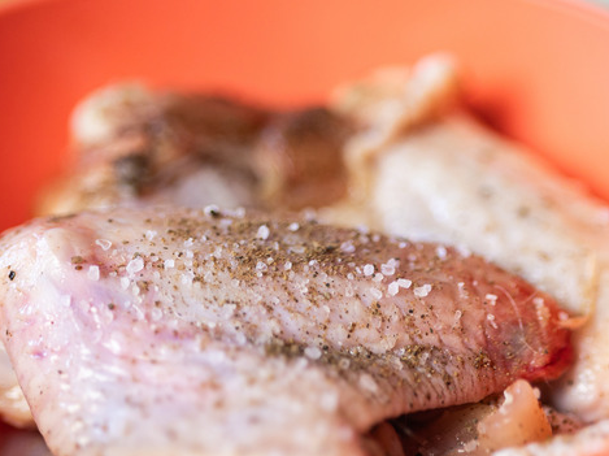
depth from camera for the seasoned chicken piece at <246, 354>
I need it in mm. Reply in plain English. The seasoned chicken piece at <246, 354> sits 221 mm from the camera.
